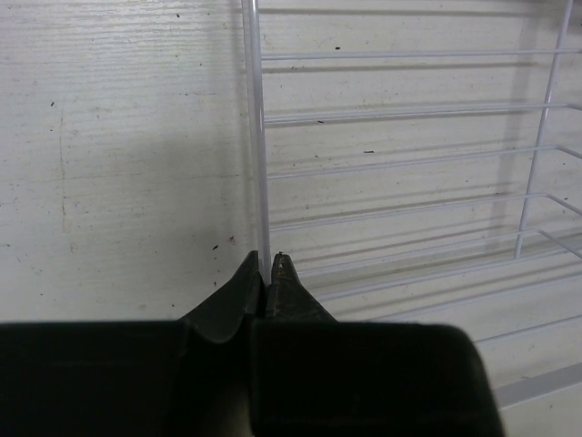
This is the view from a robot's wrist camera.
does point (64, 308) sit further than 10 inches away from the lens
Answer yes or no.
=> no
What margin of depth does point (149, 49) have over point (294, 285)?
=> Depth difference is 2.8 inches.
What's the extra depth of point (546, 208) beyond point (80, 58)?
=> 4.7 inches behind.
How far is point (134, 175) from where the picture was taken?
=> 7.6 inches from the camera.
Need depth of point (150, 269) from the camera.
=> Depth: 8.4 inches.
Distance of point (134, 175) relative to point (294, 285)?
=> It comes to 5.1 inches.
